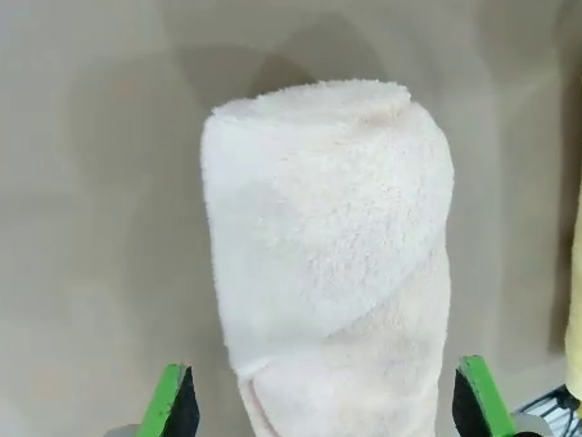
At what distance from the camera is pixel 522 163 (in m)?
0.206

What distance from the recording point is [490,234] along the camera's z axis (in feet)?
0.705

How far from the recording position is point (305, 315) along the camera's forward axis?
135 mm

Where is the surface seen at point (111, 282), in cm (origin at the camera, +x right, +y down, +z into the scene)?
(-7.3, 2.5, 17.7)

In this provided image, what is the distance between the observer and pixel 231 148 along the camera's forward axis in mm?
126

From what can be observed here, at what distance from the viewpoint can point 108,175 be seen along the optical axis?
0.537 feet

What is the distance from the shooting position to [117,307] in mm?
182

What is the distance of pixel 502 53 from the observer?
18.4 centimetres

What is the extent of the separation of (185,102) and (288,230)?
6.9cm

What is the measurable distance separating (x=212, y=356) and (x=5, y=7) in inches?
6.58

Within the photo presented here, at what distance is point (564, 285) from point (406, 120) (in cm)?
18.9

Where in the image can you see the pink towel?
(325, 300)

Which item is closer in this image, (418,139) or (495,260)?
(418,139)

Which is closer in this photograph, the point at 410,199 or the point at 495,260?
the point at 410,199

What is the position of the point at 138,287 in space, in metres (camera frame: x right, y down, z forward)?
(-0.062, 0.027, 0.181)

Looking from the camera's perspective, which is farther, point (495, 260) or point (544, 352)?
point (544, 352)

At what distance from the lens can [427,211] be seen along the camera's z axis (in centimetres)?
12.9

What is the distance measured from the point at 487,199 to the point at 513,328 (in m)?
0.088
